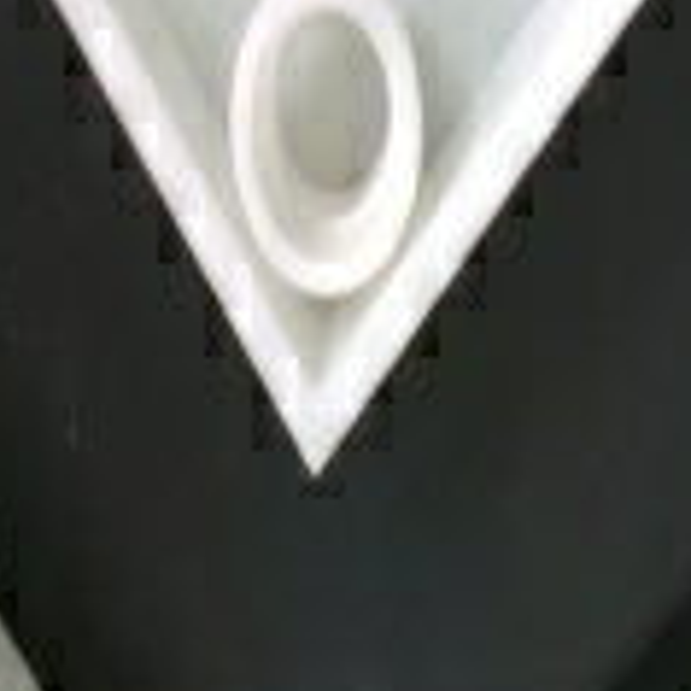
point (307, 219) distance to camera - 17.5 centimeters
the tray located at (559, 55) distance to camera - 15.4 centimeters
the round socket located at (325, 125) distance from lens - 18.4 centimeters
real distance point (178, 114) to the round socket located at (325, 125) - 3.2 centimeters
